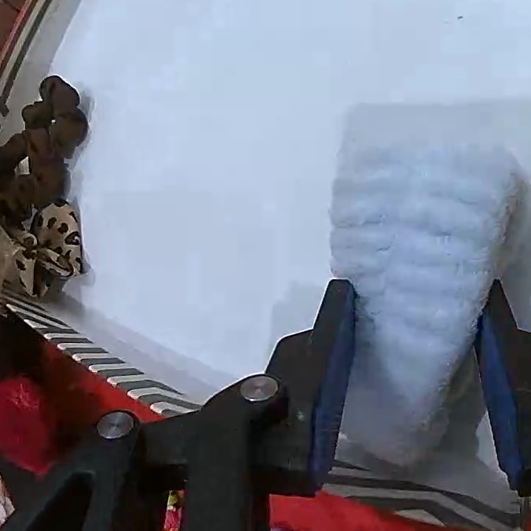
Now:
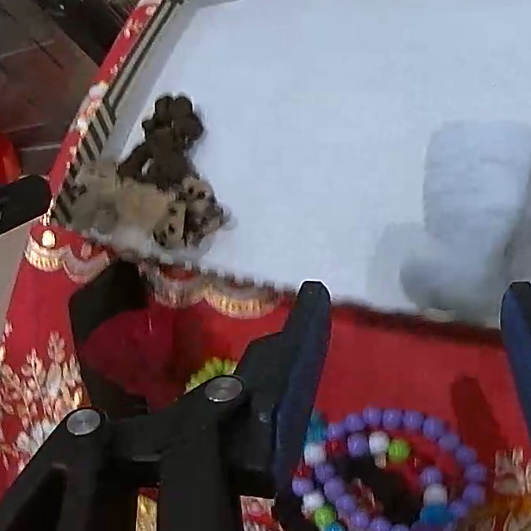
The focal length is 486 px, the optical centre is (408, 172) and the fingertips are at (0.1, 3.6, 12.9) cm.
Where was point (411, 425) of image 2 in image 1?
out of view
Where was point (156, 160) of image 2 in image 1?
[31, 169]
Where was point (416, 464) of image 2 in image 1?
out of view
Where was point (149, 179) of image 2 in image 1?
[9, 203]
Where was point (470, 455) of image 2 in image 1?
out of view
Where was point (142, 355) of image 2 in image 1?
[29, 434]
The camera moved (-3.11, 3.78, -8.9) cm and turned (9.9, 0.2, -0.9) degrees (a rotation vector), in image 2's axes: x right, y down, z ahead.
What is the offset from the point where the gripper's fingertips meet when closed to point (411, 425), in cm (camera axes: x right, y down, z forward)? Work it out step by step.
Match in image 1: out of view, so can't triangulate
Depth: about 18.2 cm
Right of the camera: about 0.1 cm
Down from the camera: about 10.5 cm
From the fingertips = (right, down, depth) - fingertips = (0.1, 10.5, 18.2) - (0.1, 3.6, 12.9) = (0.0, 6.9, 5.3) cm
Is that point where the fingertips would close? no
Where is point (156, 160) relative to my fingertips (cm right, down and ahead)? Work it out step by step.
Match in image 1: (31, 169)
Lens distortion: too large to triangulate
Depth: about 28.2 cm
Right of the camera: about -16.2 cm
Down from the camera: about -0.8 cm
From the fingertips = (right, down, depth) - fingertips = (-16.2, -0.8, 28.2) - (0.1, 3.6, 12.9) = (-16.3, -4.4, 15.3) cm
Is that point where the fingertips would close? no
